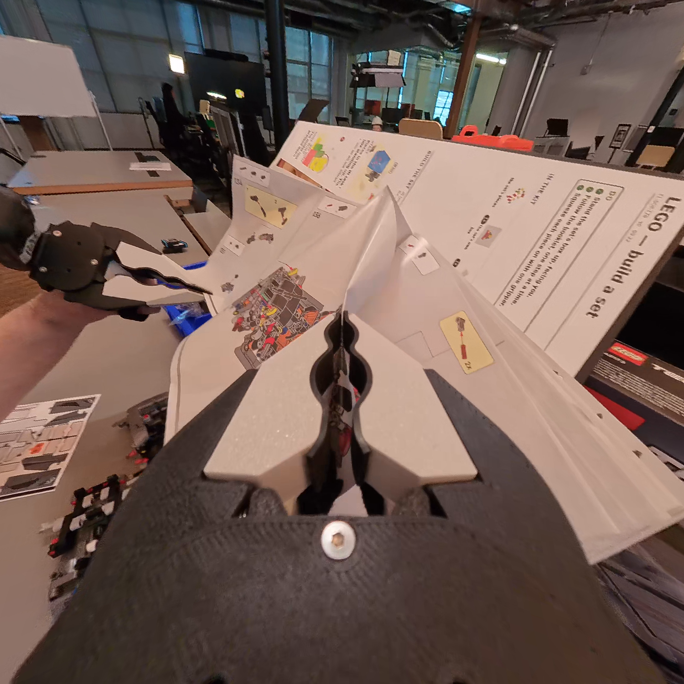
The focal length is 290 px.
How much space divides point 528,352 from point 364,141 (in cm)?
29.6

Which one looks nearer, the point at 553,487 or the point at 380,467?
the point at 380,467

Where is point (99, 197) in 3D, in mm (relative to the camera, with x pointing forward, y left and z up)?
(1331, 1126, 669)

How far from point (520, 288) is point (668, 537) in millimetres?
189

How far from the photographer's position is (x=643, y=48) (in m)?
4.743

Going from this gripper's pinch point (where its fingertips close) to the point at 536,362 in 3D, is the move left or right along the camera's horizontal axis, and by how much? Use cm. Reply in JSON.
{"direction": "right", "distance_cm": 14.1}

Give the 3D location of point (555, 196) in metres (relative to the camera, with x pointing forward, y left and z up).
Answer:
(0.233, -0.174, 0.118)

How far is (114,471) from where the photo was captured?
0.384m

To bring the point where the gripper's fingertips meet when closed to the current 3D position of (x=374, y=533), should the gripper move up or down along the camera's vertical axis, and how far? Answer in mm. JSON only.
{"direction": "down", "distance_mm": 48}

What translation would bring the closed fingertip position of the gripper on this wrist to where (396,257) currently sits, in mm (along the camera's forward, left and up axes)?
(98, -47, 59)

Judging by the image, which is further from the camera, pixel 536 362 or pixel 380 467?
pixel 536 362

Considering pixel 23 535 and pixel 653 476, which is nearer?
pixel 653 476

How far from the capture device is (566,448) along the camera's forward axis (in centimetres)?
19.1

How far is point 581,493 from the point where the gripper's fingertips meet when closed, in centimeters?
19.2

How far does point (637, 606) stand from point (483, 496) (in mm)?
291

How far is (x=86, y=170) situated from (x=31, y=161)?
0.416 meters

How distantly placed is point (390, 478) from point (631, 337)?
931 millimetres

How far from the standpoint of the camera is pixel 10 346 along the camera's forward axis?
319 millimetres

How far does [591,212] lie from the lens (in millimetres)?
219

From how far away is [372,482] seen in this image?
0.075 metres

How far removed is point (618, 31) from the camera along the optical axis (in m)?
4.842

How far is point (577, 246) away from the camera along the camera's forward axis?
21.8cm

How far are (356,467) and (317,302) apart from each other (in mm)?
122

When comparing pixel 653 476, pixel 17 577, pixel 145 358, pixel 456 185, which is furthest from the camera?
pixel 145 358

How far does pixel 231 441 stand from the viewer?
0.232 feet

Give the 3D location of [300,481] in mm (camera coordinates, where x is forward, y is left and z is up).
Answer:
(70, 10, -34)

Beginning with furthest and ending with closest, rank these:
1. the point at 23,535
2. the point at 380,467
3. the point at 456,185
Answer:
the point at 23,535 > the point at 456,185 > the point at 380,467
